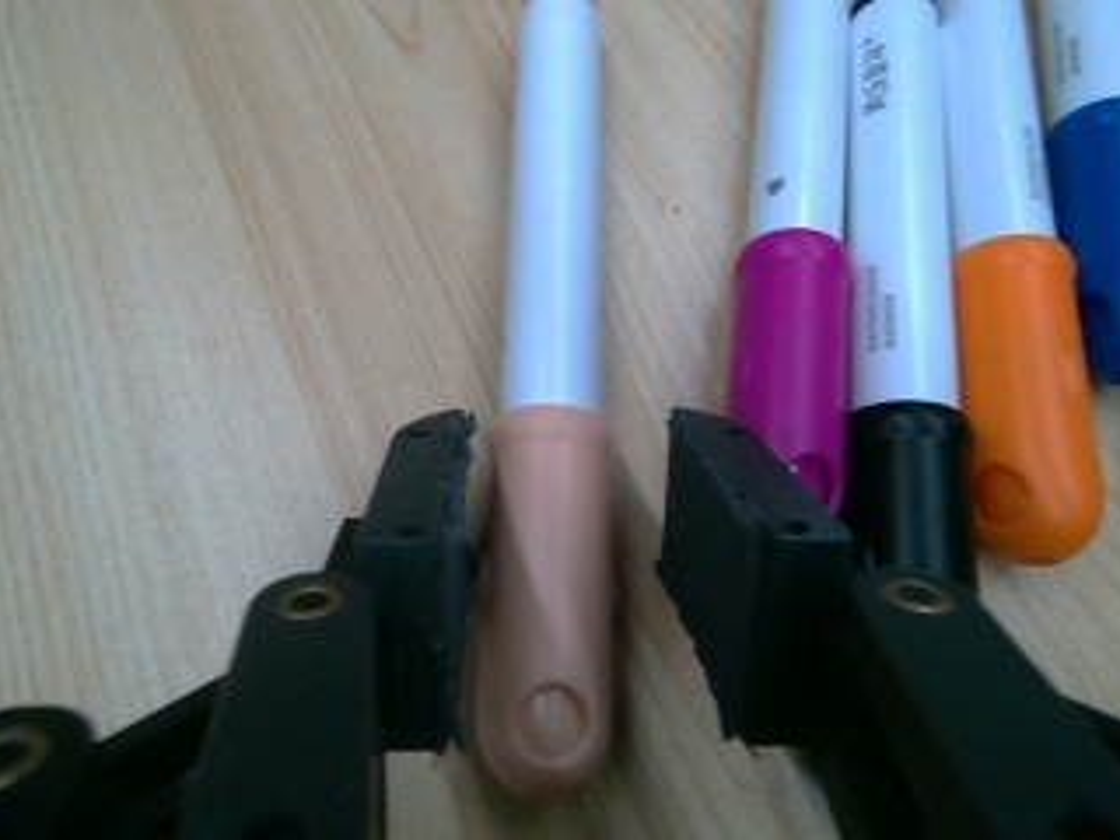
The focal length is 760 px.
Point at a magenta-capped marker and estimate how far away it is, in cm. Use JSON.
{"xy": [792, 271], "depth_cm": 11.1}
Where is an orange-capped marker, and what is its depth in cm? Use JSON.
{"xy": [1023, 379], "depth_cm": 10.5}
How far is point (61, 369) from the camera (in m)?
0.123
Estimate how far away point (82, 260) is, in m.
0.131
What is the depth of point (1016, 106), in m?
0.124
